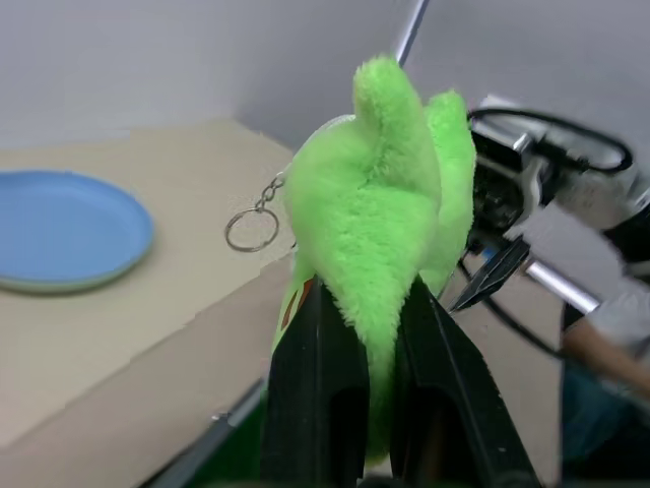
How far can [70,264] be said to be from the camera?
16.30 inches

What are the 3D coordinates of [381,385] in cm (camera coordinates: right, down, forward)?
(0.9, 2.3, 6.6)

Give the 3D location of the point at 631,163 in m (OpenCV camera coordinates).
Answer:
(0.225, -0.061, 0.290)

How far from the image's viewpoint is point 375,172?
80 mm

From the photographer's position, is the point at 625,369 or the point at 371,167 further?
the point at 625,369

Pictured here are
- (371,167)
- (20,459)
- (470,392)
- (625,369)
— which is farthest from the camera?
(625,369)

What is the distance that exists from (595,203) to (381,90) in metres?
0.350

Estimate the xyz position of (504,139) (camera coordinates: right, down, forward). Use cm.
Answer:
(11.7, -7.0, 26.0)

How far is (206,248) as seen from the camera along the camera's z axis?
20.29 inches

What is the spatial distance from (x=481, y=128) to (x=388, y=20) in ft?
2.627

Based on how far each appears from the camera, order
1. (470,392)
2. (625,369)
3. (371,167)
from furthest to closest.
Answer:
(625,369), (371,167), (470,392)

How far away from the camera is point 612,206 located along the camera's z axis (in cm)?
33.6

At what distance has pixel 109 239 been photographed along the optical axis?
46.2 cm

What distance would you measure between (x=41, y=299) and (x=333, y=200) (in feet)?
1.330

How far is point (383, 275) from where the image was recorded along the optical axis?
7.1 centimetres

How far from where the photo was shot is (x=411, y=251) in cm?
7.5

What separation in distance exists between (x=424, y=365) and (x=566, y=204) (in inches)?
14.61

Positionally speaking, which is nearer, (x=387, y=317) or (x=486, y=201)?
(x=387, y=317)

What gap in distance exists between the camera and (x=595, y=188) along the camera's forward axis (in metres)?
0.329

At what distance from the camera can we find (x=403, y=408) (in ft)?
0.206

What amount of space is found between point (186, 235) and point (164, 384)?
0.229 m

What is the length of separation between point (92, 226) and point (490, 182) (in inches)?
17.26
